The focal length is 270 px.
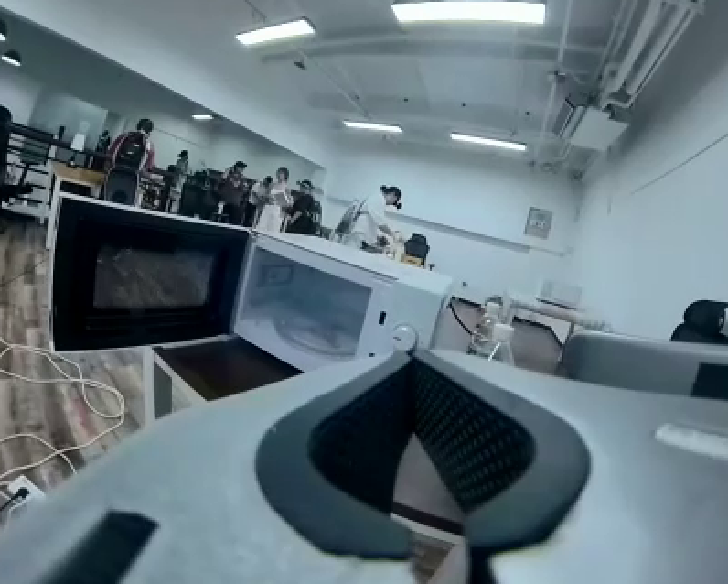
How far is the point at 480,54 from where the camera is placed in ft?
7.79

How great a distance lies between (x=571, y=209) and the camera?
428.1 centimetres

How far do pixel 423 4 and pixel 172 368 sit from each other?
2.66m

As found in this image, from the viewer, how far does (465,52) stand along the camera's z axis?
246.0 cm

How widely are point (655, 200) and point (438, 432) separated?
3.35 meters

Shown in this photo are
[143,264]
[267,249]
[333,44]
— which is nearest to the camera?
[143,264]

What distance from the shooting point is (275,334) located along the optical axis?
2.065 ft

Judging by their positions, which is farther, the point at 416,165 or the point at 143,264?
the point at 416,165

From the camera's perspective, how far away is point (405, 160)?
528.9cm

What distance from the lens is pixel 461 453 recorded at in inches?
3.62

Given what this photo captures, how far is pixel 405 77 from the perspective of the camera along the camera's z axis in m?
3.54

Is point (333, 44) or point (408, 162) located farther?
point (408, 162)

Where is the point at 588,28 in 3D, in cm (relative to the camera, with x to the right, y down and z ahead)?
(223.4, -251.7, 138.4)

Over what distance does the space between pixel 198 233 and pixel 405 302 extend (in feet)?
1.32

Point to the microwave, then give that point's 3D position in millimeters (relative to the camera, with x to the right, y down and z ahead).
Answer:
(341,304), at (-66, 38, 815)

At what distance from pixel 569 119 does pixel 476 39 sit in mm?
1561

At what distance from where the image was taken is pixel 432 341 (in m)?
0.45

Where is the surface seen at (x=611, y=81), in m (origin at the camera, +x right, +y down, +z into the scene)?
(2.380, -1.890, 1.496)
